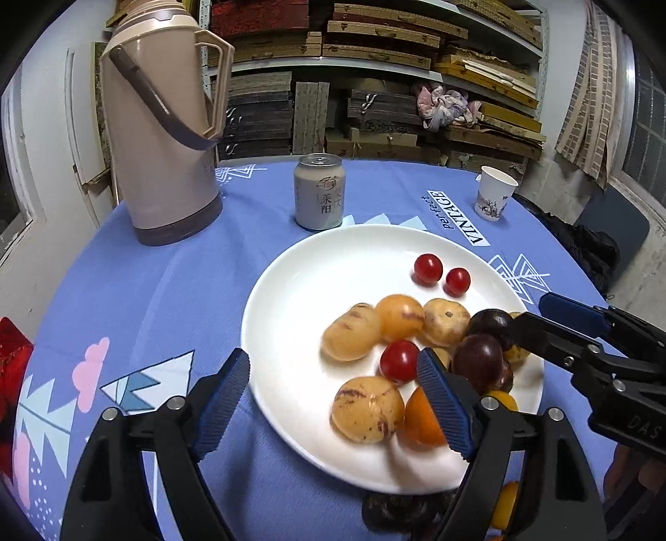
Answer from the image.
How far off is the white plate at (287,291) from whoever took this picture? About 221 millimeters.
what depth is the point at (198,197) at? About 305 millimeters.
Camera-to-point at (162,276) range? About 258 millimeters.
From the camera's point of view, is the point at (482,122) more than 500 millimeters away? Yes.
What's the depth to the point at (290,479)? About 131 millimeters.
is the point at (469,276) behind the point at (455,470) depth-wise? Yes.
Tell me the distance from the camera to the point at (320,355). About 195 millimeters.
